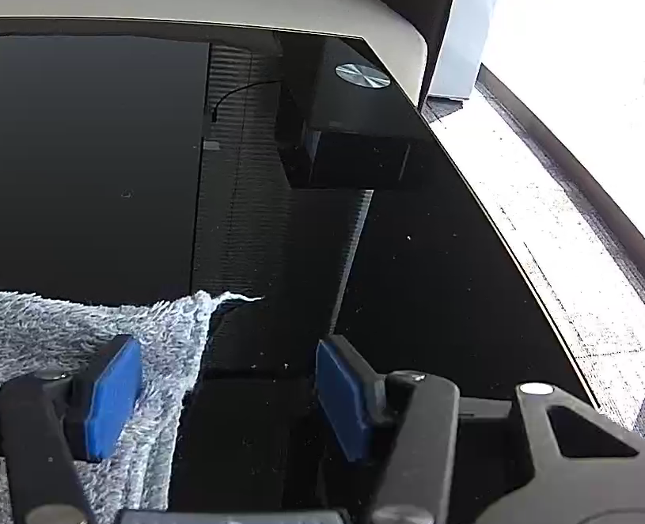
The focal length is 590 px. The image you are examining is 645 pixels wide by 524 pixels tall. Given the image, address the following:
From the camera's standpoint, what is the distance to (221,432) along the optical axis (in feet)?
0.536

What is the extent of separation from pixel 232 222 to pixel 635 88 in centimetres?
113.7

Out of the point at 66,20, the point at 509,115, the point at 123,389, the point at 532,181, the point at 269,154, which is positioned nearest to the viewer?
the point at 123,389

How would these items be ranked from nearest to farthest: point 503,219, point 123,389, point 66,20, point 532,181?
point 123,389 → point 66,20 → point 503,219 → point 532,181

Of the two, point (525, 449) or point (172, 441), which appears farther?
point (172, 441)

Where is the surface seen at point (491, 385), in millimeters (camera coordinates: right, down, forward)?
(60, 44, 200)

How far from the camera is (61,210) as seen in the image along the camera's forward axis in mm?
220

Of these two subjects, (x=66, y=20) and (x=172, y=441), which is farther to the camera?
(x=66, y=20)

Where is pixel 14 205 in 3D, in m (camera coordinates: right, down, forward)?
(-0.125, -0.022, 0.217)

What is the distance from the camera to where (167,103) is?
0.307m

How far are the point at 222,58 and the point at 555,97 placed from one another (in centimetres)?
120.9

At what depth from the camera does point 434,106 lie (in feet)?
5.030

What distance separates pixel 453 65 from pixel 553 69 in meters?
0.290

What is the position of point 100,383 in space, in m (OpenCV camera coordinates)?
(-0.039, 0.022, 0.099)

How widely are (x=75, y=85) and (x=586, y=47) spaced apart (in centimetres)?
123.8

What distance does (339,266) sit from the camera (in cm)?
23.2

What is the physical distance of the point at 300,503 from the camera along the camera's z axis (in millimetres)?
151

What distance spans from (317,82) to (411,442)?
0.317 meters

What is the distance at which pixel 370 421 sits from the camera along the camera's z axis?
0.100 meters

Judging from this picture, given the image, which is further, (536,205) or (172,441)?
(536,205)

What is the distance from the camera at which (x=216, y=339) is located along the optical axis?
0.189m

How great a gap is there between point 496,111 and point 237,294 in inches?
60.62

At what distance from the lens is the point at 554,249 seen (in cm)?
113.4
